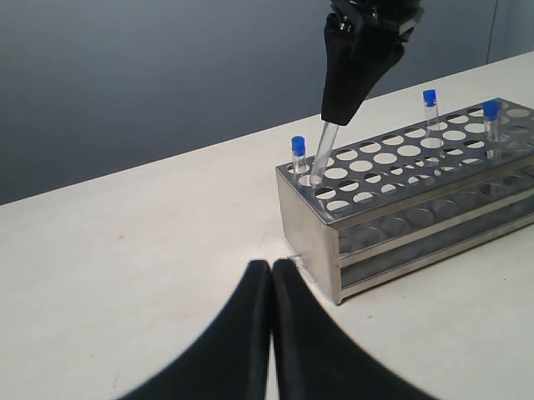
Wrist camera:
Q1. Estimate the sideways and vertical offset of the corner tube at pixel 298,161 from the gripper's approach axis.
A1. right 1.1 inches; down 1.8 inches

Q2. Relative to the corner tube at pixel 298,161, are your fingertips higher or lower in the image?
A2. lower

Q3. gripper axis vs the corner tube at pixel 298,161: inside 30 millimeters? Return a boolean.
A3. false

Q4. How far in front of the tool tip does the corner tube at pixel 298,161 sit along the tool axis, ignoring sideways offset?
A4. 10.5 inches

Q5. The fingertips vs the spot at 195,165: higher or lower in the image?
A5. lower

